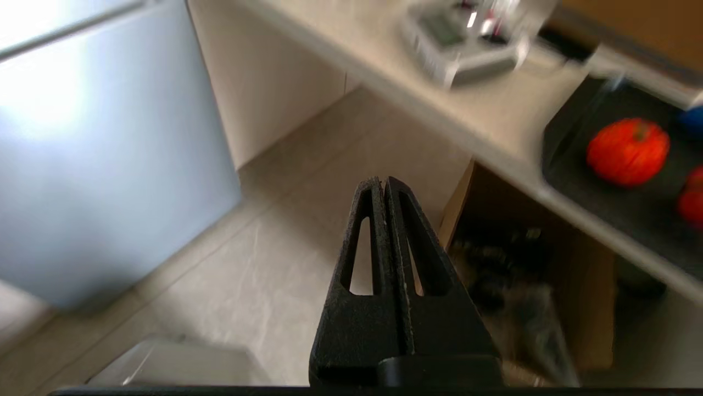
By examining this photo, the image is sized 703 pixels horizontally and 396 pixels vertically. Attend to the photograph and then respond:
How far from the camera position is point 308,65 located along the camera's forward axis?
4.081ft

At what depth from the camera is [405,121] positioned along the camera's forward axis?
165.1 centimetres

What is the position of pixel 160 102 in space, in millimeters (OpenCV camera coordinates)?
(-440, -226, 797)

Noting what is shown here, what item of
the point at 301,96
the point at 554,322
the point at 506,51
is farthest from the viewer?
the point at 301,96

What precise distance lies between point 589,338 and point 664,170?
1.899 ft

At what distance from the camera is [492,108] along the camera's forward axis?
511mm

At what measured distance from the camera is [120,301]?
109.3cm

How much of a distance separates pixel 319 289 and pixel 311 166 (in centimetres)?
52.5

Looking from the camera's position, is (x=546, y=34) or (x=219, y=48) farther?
(x=219, y=48)

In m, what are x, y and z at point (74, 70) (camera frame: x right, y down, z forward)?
(-0.504, -0.237, 0.629)

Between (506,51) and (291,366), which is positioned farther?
(291,366)

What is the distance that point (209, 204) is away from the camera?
45.52 inches

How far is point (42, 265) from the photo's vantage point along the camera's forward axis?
2.696ft

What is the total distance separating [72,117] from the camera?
2.212 feet

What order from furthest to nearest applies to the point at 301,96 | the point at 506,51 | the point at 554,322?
the point at 301,96
the point at 554,322
the point at 506,51

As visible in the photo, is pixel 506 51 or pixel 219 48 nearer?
pixel 506 51

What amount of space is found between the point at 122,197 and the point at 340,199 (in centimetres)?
73.0

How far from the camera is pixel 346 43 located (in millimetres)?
532

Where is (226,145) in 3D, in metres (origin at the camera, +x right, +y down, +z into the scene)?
(-0.379, -0.167, 1.056)

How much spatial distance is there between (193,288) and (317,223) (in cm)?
47.0

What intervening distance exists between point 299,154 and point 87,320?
2.984ft

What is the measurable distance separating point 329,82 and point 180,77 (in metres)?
0.702

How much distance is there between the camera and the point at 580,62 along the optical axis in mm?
590
